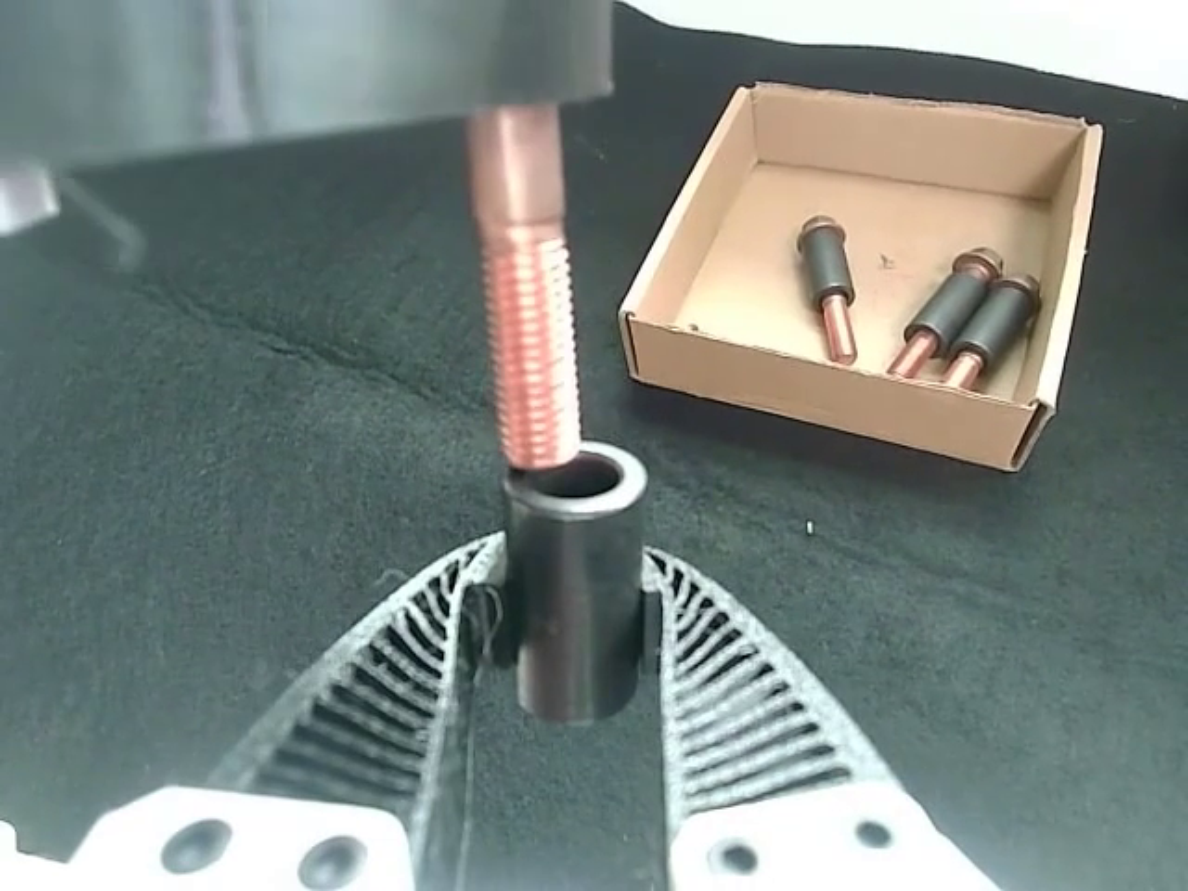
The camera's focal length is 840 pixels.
**Guess how far the sleeve located at (580, 633) is from the lens. Measure in cm. No need to be exact.**
12 cm

**The sleeve located at (580, 633) width? Measure in cm. No need to be exact.**
2 cm

**What's the real length of the sleeve located at (580, 633), longest dimension? Measure in cm. No need to be exact.**
4 cm

